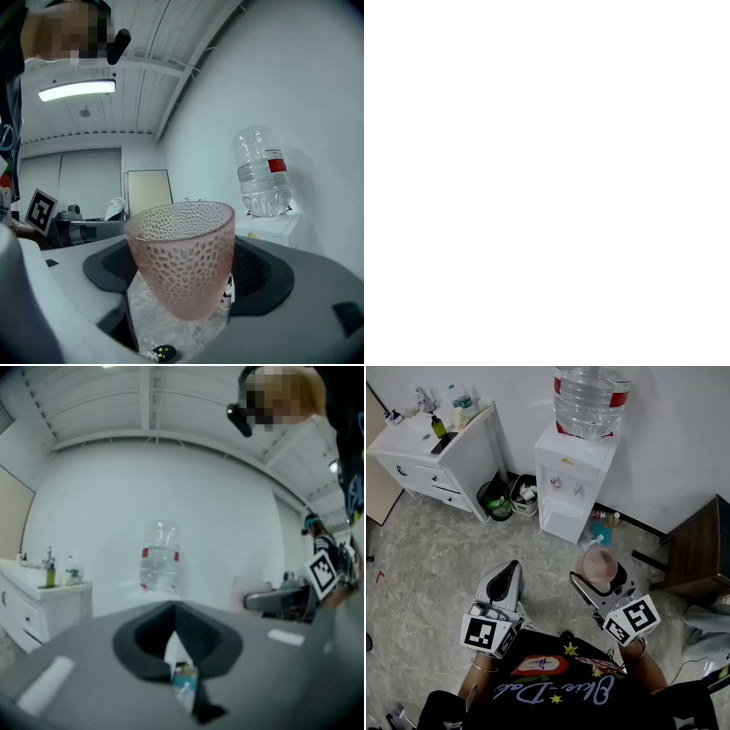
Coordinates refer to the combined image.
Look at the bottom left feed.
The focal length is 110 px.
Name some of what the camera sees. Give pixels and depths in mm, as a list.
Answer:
- dispenser bottle [159,566]: 600 mm

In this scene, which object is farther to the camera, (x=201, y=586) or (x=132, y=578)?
(x=201, y=586)

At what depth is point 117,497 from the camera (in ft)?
2.887

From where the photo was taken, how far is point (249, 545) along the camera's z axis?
115.9 centimetres

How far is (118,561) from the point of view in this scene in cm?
77.4

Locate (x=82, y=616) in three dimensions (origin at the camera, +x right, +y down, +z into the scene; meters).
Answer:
(-0.812, 0.579, 0.587)

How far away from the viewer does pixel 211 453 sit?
4.616 ft

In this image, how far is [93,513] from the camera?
0.790 m

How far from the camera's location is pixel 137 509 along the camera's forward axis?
908 mm

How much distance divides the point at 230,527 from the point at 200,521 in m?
0.353

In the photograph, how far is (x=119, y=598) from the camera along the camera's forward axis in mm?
714

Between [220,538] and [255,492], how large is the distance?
116.8 centimetres

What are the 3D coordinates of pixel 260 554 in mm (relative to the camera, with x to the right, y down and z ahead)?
(976, 83, 1183)

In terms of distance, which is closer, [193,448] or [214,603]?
[214,603]

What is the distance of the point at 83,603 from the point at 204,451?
2445 millimetres

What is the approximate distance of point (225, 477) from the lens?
1307 millimetres

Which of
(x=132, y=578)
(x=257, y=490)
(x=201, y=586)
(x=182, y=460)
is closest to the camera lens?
(x=132, y=578)

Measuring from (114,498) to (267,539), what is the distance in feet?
6.220
